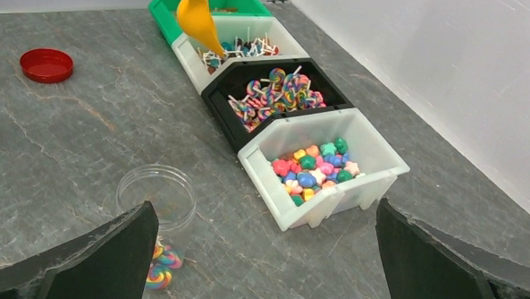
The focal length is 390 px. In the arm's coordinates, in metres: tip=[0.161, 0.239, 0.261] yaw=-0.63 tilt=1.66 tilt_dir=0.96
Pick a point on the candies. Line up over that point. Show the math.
Candies: at (312, 166)
Going straight down, the gripper lands: below the picture
Gap right in the picture ≈ 0.127 m
Gap up in the picture ≈ 0.272 m
Picture right, in the arm's axes = (cos(yaw), sin(yaw)) = (cos(-0.63), sin(-0.63)) = (0.808, -0.589)
Picture up, in the arm's axes = (-sin(yaw), cos(yaw)) = (0.589, 0.808)
Move = gap right × picture right + gap up × picture up = 0.127 × (0.808, -0.589) + 0.272 × (0.589, 0.808) = (0.263, 0.145) m
Target = tip + move = (0.161, 0.239) + (0.263, 0.145) = (0.424, 0.384) m
Distance to move = √(0.263² + 0.145²) = 0.300 m
Lined up before the move (within 0.02 m)? 0.300 ≥ 0.02, so no
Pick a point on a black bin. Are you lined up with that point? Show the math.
Black bin: at (273, 93)
Going straight down, the gripper lands: below the picture
Gap right in the picture ≈ 0.067 m
Gap up in the picture ≈ 0.390 m
Picture right, in the arm's axes = (cos(yaw), sin(yaw)) = (cos(-0.63), sin(-0.63)) = (0.808, -0.589)
Picture up, in the arm's axes = (-sin(yaw), cos(yaw)) = (0.589, 0.808)
Move = gap right × picture right + gap up × picture up = 0.067 × (0.808, -0.589) + 0.390 × (0.589, 0.808) = (0.284, 0.276) m
Target = tip + move = (0.161, 0.239) + (0.284, 0.276) = (0.445, 0.515) m
Distance to move = √(0.284² + 0.276²) = 0.396 m
Lined up (within 0.02 m)? 0.396 ≥ 0.02, so no
